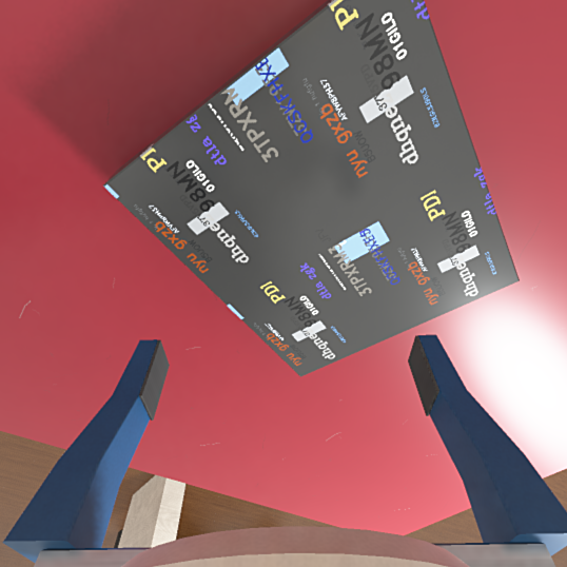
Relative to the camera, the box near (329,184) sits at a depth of 17 centimeters.
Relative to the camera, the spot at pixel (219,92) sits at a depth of 15 centimeters.
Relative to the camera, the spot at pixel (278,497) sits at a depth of 44 centimeters.
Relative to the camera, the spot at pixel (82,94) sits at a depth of 17 centimeters.
